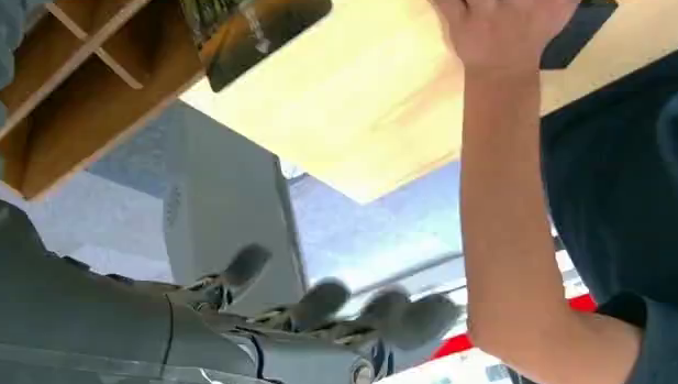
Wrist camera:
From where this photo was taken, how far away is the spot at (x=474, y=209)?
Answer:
The spot at (x=474, y=209) sits about 0.392 m away.
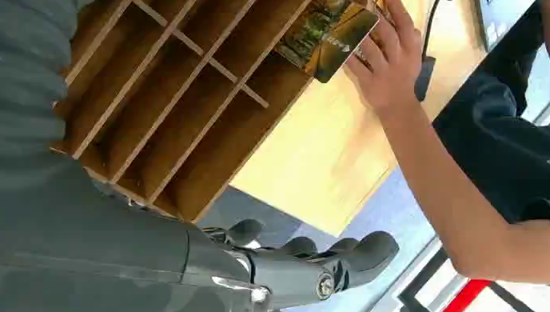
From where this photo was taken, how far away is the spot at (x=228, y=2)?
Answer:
The spot at (x=228, y=2) sits about 0.216 m away.
